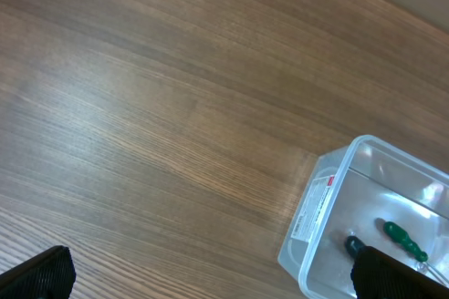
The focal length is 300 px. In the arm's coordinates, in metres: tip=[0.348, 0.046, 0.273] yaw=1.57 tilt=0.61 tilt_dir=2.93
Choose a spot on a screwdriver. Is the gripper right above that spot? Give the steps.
Screwdriver: at (394, 231)
Spot straight below the gripper: (183, 212)
Gap right in the image ≈ 0.289 m
Gap up in the image ≈ -0.027 m
Image right, in the arm's axes = (cos(yaw), sin(yaw)) = (cos(1.57), sin(1.57)) = (0.001, 1.000)
Image up, in the arm's axes = (-sin(yaw), cos(yaw)) = (-1.000, 0.001)
Move = gap right × image right + gap up × image up = 0.289 × (0.001, 1.000) + (-0.027) × (-1.000, 0.001) = (0.027, 0.289) m
Target = tip + move = (0.348, 0.046) + (0.027, 0.289) = (0.375, 0.335) m
Length of the move = √(0.027² + 0.289²) = 0.290 m
Lined up (within 0.02 m)? 0.290 ≥ 0.02, so no
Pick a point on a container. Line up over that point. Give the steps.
Container: at (372, 187)
Spot straight below the gripper: (183, 212)
Gap right in the image ≈ 0.267 m
Gap up in the image ≈ 0.034 m
Image right, in the arm's axes = (cos(yaw), sin(yaw)) = (cos(1.57), sin(1.57)) = (0.001, 1.000)
Image up, in the arm's axes = (-sin(yaw), cos(yaw)) = (-1.000, 0.001)
Move = gap right × image right + gap up × image up = 0.267 × (0.001, 1.000) + 0.034 × (-1.000, 0.001) = (-0.034, 0.267) m
Target = tip + move = (0.348, 0.046) + (-0.034, 0.267) = (0.314, 0.313) m
Length of the move = √((-0.034)² + 0.267²) = 0.269 m
Lined up before the move (within 0.02 m)? 0.269 ≥ 0.02, so no
